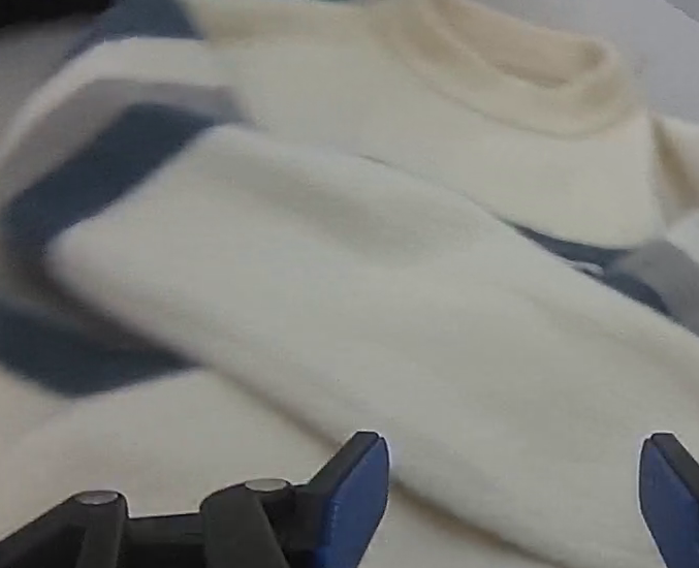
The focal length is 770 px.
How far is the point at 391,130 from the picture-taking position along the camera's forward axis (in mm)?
456

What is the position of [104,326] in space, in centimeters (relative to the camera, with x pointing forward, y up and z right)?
(30.4, -1.7, -10.0)

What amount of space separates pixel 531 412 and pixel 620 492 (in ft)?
0.145

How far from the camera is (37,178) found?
344 millimetres

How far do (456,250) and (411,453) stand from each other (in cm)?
9.2

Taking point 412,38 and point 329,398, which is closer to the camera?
point 329,398

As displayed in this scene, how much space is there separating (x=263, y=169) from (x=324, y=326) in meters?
0.077

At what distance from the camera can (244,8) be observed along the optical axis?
0.495m

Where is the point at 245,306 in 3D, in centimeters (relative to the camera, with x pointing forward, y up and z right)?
(29.0, -0.8, -4.0)

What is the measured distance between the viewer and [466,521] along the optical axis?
257 mm

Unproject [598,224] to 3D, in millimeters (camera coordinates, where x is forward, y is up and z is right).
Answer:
(429, 35, 143)

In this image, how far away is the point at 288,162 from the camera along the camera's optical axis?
0.324 meters

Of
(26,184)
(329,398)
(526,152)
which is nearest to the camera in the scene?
(329,398)

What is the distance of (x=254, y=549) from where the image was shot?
89 millimetres

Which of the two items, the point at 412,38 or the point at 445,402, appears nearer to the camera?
the point at 445,402

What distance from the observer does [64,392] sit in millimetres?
287

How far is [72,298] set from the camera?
0.311m

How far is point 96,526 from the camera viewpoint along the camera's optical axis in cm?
9.5

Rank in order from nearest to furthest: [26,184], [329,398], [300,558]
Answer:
[300,558] → [329,398] → [26,184]

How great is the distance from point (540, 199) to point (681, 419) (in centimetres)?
19.3

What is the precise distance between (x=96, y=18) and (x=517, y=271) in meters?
0.359

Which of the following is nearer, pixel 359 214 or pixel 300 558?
pixel 300 558

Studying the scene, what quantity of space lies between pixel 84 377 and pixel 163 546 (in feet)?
0.695
